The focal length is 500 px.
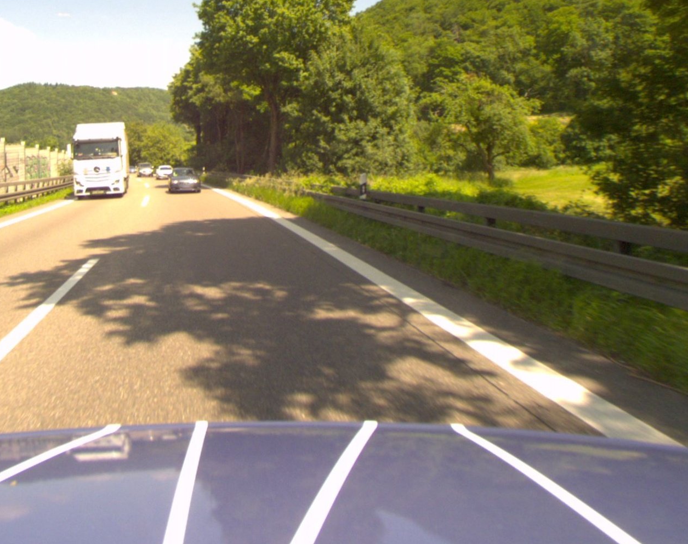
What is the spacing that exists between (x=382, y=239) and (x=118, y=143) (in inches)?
804

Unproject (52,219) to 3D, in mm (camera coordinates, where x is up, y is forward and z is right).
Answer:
(1502, 14908, -9680)

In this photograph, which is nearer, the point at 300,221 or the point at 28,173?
the point at 300,221

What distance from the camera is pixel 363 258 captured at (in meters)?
8.73

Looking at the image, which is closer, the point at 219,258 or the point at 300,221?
the point at 219,258

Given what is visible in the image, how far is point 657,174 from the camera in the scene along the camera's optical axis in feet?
26.7

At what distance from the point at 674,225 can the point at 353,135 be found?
17367 mm

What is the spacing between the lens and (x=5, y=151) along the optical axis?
2101cm

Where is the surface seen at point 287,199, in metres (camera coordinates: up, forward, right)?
(2.19, 15.59, -1.80)

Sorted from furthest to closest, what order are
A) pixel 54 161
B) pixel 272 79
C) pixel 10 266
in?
pixel 54 161
pixel 272 79
pixel 10 266

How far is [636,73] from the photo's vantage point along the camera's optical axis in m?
8.59

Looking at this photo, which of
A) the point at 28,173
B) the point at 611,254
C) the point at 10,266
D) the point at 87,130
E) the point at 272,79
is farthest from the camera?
the point at 272,79

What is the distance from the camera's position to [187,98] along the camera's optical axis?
52500 mm

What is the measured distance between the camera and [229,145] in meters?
50.5

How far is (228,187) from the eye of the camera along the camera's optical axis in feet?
95.8

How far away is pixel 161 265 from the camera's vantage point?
8027 millimetres

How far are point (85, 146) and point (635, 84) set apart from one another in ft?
75.1

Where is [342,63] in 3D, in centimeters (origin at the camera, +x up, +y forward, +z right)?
(1042, 2485, -7)

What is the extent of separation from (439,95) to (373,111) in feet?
58.9

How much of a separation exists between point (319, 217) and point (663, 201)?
6.27 meters

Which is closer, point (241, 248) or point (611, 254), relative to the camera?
point (611, 254)

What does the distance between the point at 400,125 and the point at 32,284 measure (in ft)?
81.7

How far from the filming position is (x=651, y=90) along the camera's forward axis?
872 cm
